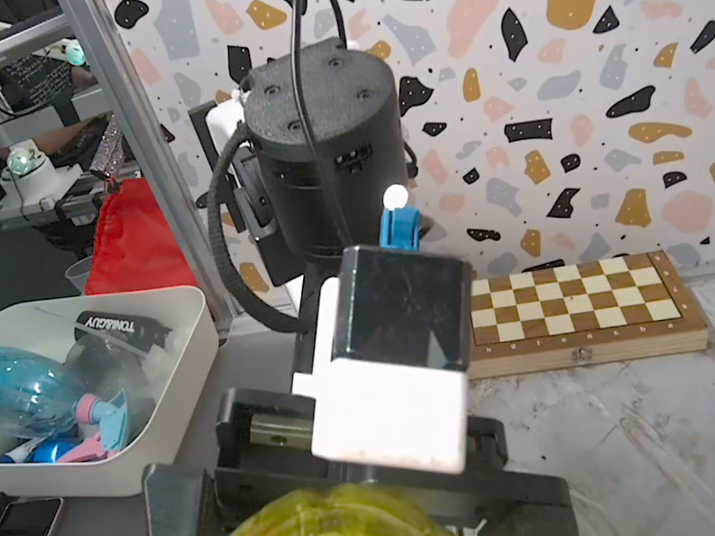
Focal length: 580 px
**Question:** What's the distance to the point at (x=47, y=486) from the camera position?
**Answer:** 610 millimeters

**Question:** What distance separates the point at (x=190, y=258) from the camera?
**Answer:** 744 millimeters

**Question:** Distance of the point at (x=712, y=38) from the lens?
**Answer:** 603 millimeters

